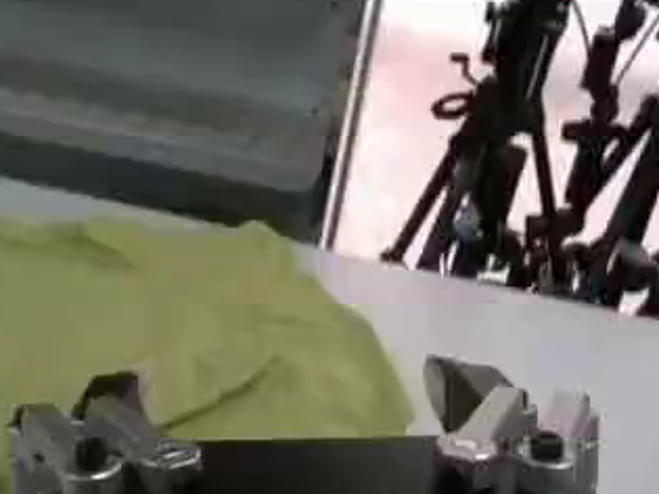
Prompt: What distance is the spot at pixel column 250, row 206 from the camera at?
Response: Approximately 136.8 centimetres.

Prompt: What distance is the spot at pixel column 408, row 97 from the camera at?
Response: Approximately 143.4 centimetres.

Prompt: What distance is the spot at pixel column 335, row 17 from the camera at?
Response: Approximately 127.4 centimetres.

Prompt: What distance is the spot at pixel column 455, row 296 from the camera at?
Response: Approximately 53.1 centimetres.

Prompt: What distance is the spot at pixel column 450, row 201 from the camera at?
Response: Approximately 108.3 centimetres.

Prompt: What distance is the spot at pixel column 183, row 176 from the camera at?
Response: Approximately 135.8 centimetres.

